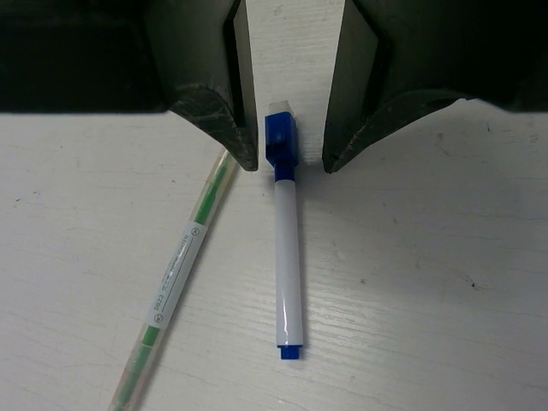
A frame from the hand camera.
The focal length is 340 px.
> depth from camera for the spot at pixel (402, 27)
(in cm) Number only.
6.5
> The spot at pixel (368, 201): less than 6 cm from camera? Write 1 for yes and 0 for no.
0
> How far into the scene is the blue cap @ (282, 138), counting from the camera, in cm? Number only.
14.7
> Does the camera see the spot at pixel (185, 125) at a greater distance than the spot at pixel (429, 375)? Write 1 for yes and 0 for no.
1
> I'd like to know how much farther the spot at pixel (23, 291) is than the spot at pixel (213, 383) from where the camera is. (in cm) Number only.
5.7
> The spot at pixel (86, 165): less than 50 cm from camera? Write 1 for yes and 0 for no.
1
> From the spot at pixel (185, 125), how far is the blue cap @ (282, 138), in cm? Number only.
7.3
